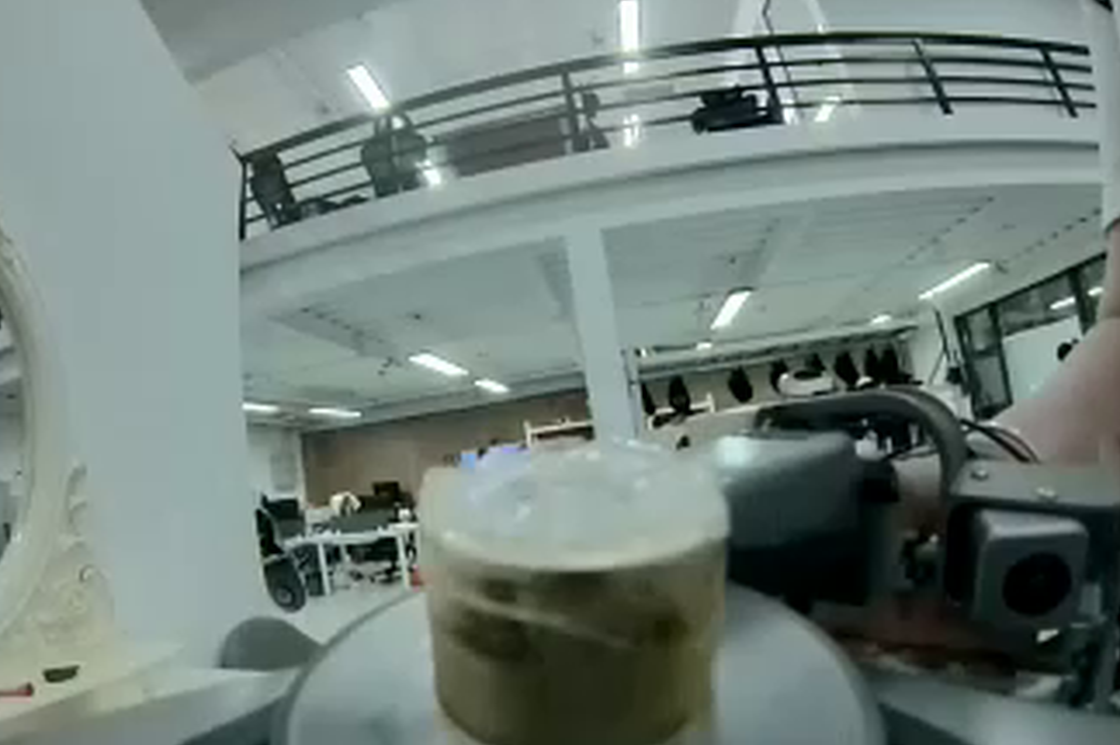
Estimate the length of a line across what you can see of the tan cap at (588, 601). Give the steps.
Real size ~ 4.3 cm
Endpoints: (428, 601), (722, 601)
Size in pixels = 722 - 428 = 294 px
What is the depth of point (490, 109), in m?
3.327
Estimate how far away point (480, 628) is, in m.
0.068
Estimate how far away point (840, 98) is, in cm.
291.6
